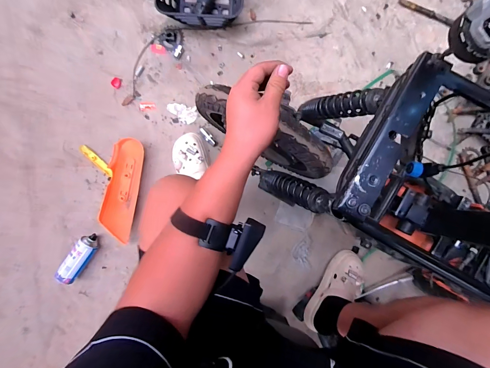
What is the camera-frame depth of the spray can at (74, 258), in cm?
89.1
